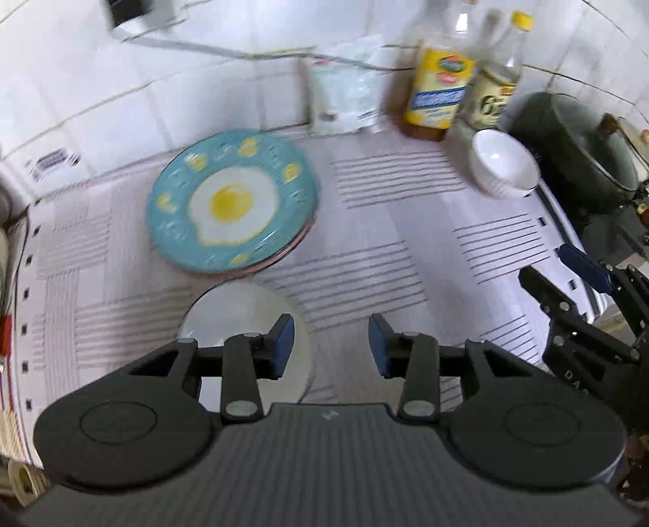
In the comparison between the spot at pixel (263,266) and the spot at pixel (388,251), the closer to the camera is the spot at pixel (263,266).
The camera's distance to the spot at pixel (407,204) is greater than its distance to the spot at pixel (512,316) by 0.064 metres.
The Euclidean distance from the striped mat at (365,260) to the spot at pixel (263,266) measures 0.114 metres.
